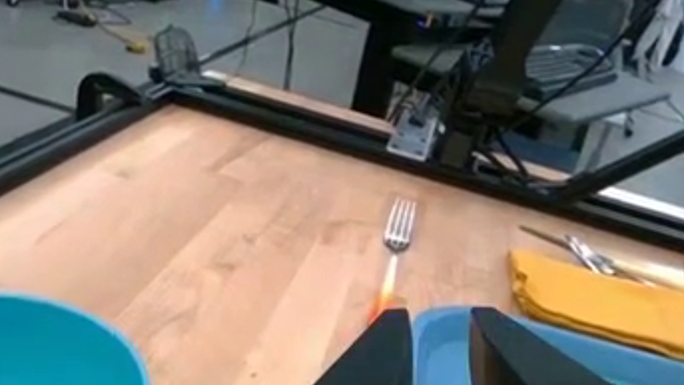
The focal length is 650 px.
<question>Tell me which of the spot at pixel column 375, row 70 and the spot at pixel column 477, row 82 is more distant from the lens. Answer in JSON.</question>
<answer>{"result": "spot at pixel column 375, row 70"}</answer>
<question>Tell me which of the spot at pixel column 487, row 206 and the spot at pixel column 234, row 320 is more distant from the lens. Answer in JSON.</question>
<answer>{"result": "spot at pixel column 487, row 206"}</answer>
<question>Tell me which of the spot at pixel column 242, row 238 and the spot at pixel column 294, row 106 is more distant from the lens. Answer in JSON.</question>
<answer>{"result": "spot at pixel column 294, row 106"}</answer>
<question>How far off is the spot at pixel column 375, row 70 from the spot at pixel column 242, row 238? Measure in millimetres. Answer in JSON.</question>
<answer>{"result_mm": 762}</answer>
<question>depth of the spot at pixel column 56, row 44
Measure in millimetres. Answer in JSON.</question>
<answer>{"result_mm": 3951}</answer>
<question>The spot at pixel column 487, row 206 from the spot at pixel column 294, row 106, distance? Measure in millimetres. Answer in JSON.</question>
<answer>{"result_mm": 313}</answer>
